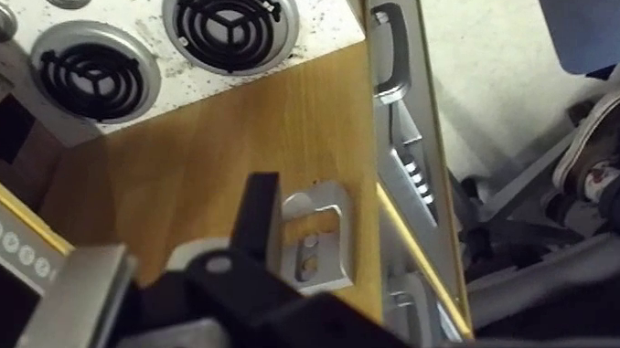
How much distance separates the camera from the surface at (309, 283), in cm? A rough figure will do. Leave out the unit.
52
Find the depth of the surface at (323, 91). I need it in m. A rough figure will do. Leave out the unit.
0.66
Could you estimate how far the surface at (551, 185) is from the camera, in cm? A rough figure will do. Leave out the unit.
150
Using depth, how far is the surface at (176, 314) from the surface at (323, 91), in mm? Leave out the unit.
558
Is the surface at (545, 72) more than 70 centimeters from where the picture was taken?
yes
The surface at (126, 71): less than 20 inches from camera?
no
